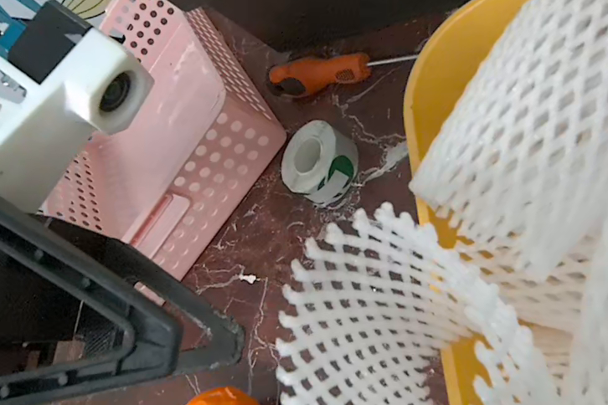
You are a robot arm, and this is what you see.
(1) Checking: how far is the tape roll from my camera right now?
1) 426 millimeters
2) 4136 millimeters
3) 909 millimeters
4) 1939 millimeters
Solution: 1
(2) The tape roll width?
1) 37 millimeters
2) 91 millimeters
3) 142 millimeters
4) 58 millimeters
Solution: 4
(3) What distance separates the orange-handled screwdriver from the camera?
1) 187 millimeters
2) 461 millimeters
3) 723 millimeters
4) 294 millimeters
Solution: 2
